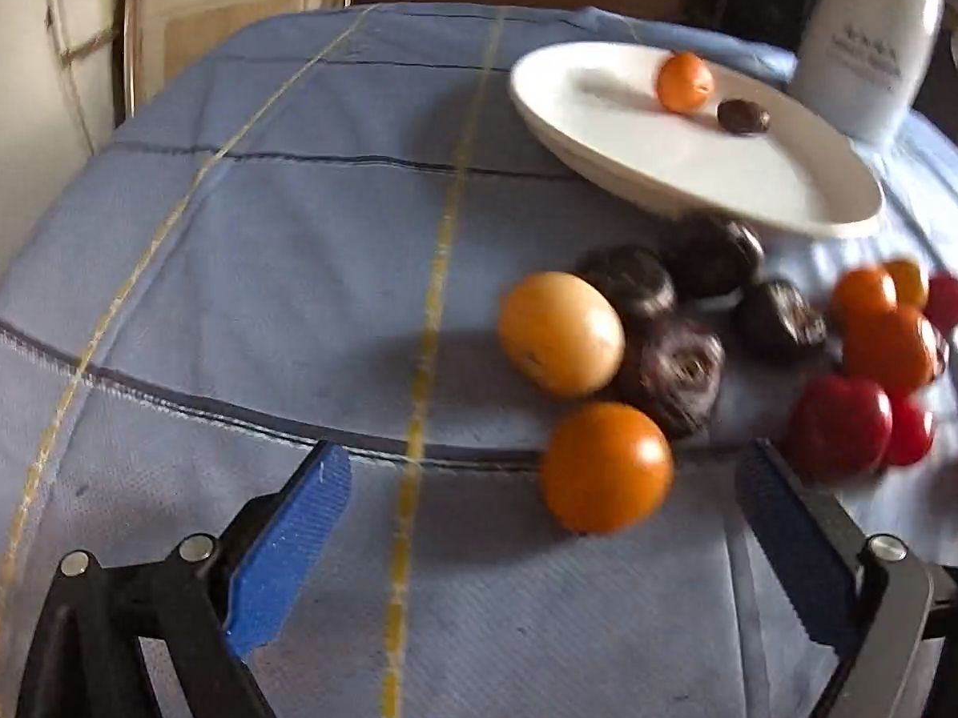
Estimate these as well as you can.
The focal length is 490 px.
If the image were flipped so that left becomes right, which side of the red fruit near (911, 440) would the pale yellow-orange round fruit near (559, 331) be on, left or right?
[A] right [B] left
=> A
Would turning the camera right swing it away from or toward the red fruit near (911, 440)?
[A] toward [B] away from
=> A
